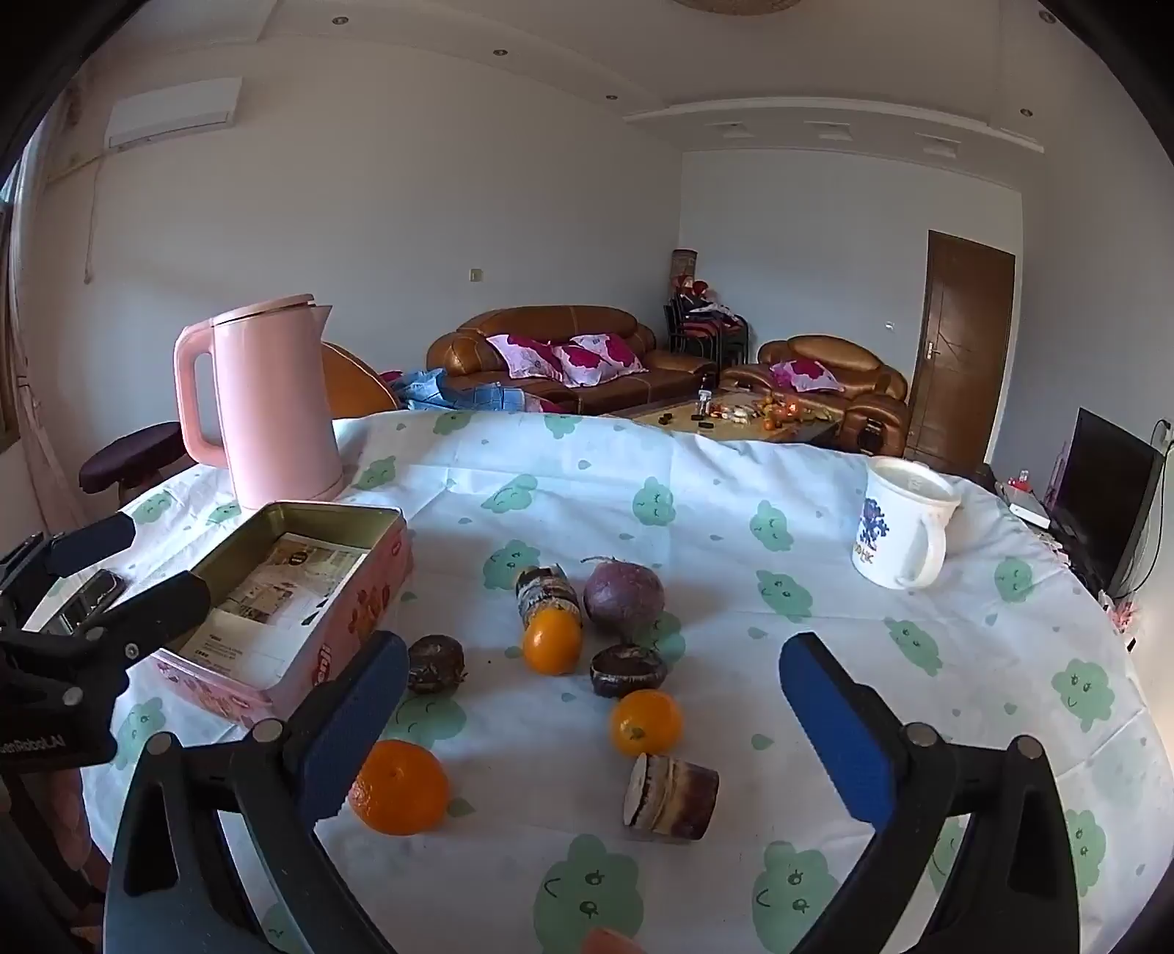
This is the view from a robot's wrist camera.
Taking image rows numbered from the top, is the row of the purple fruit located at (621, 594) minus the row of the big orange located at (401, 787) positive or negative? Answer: negative
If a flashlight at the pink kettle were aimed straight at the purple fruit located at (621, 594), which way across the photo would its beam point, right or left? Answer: right
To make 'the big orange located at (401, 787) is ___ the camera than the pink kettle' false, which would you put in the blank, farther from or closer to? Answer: farther from
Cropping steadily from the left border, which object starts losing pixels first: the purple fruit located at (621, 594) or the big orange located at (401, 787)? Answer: the big orange
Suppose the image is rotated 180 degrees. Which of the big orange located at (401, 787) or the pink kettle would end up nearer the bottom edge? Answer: the pink kettle
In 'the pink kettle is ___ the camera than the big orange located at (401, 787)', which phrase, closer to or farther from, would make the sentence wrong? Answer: closer to
